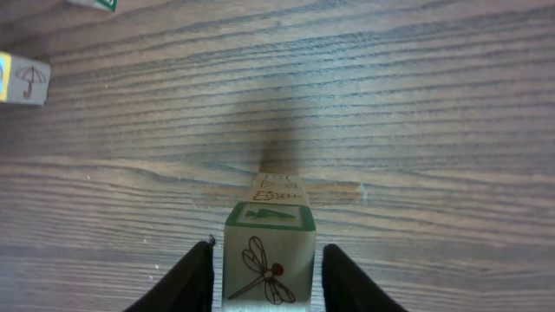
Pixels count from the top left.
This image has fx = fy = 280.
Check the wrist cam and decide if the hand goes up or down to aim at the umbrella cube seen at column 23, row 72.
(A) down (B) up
(B) up

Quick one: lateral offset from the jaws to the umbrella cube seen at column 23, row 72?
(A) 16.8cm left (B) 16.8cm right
(A) 16.8cm left

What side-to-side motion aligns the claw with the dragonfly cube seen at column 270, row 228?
0.1cm left

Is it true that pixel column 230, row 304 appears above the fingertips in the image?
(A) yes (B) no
(B) no

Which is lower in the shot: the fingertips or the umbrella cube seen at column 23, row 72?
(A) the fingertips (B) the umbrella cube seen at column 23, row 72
(A) the fingertips

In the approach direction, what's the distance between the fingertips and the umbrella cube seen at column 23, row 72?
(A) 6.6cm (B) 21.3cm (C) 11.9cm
(C) 11.9cm

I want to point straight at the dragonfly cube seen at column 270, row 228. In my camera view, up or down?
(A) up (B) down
(A) up

